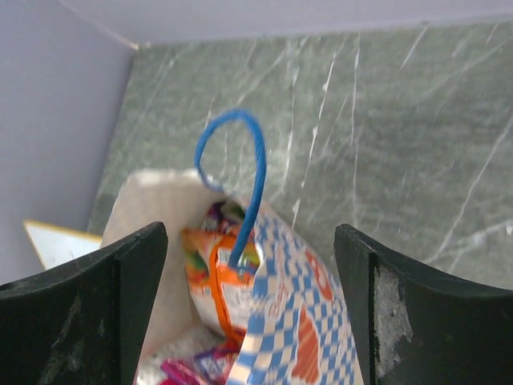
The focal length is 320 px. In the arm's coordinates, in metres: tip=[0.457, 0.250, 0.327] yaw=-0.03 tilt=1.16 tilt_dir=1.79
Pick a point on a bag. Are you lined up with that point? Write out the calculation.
Bag: at (309, 321)
Where the gripper would land, going straight down: (379, 246)
Gap right in the picture ≈ -0.024 m
Gap up in the picture ≈ -0.064 m
Picture right, in the arm's axes = (cos(yaw), sin(yaw)) = (cos(-0.03), sin(-0.03)) = (1.000, -0.030)
Picture up, in the arm's axes = (-sin(yaw), cos(yaw)) = (0.030, 1.000)
Move = gap right × picture right + gap up × picture up = -0.024 × (1.000, -0.030) + (-0.064) × (0.030, 1.000) = (-0.026, -0.063) m
Target = tip + move = (0.457, 0.250) + (-0.026, -0.063) = (0.431, 0.187) m
Length of the move = √((-0.026)² + (-0.063)²) = 0.068 m
Lined up (within 0.02 m)? 0.068 ≥ 0.02, so no
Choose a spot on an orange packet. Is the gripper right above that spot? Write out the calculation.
Orange packet: at (220, 289)
Where the gripper would land, going straight down: (379, 246)
Gap right in the picture ≈ -0.158 m
Gap up in the picture ≈ -0.051 m
Picture right, in the arm's axes = (cos(yaw), sin(yaw)) = (cos(-0.03), sin(-0.03)) = (1.000, -0.030)
Picture up, in the arm's axes = (-sin(yaw), cos(yaw)) = (0.030, 1.000)
Move = gap right × picture right + gap up × picture up = -0.158 × (1.000, -0.030) + (-0.051) × (0.030, 1.000) = (-0.160, -0.046) m
Target = tip + move = (0.457, 0.250) + (-0.160, -0.046) = (0.297, 0.204) m
Length of the move = √((-0.160)² + (-0.046)²) = 0.166 m
Lined up (within 0.02 m)? 0.166 ≥ 0.02, so no
